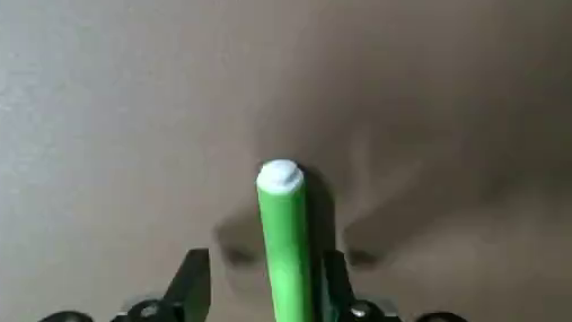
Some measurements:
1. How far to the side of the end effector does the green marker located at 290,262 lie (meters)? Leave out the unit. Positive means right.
+0.008
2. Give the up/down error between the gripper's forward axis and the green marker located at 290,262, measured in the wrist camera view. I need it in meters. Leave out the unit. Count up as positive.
+0.004
